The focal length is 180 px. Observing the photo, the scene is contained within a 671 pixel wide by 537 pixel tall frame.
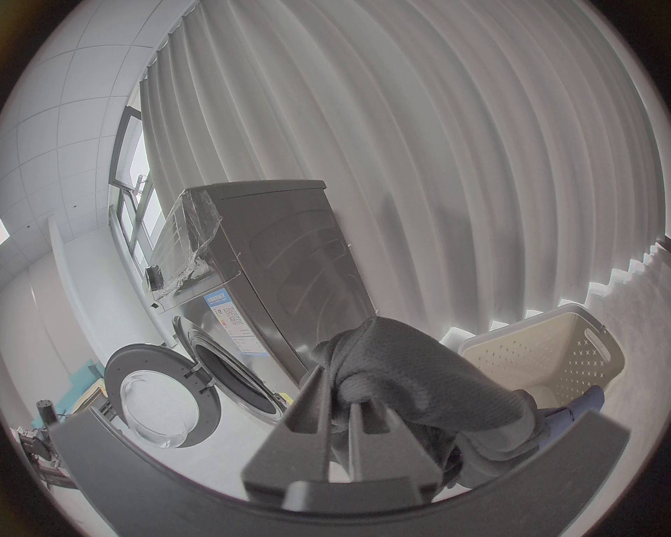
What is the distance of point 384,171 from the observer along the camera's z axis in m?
0.523

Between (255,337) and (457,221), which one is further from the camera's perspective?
(457,221)

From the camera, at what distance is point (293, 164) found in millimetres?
641

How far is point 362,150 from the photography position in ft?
1.760

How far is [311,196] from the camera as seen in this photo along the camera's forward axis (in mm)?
414

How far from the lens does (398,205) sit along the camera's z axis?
1.836ft

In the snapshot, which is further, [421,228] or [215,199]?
[421,228]

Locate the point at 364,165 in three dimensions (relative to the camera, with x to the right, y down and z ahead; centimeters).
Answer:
(9.8, -35.0, 56.7)

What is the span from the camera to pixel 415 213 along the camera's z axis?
0.587m

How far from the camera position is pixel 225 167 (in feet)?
2.258

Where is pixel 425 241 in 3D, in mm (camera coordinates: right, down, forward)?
(328, -97, 621)

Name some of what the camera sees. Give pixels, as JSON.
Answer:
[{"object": "white laundry basket", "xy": [551, 356]}, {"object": "black cloth", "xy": [419, 377]}]

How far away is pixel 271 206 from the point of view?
284mm

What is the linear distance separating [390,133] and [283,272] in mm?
581

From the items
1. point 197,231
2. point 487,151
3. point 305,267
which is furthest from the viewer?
point 487,151

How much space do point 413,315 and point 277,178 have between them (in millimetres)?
819

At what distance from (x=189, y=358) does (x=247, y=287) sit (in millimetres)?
548

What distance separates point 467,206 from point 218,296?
2.189ft
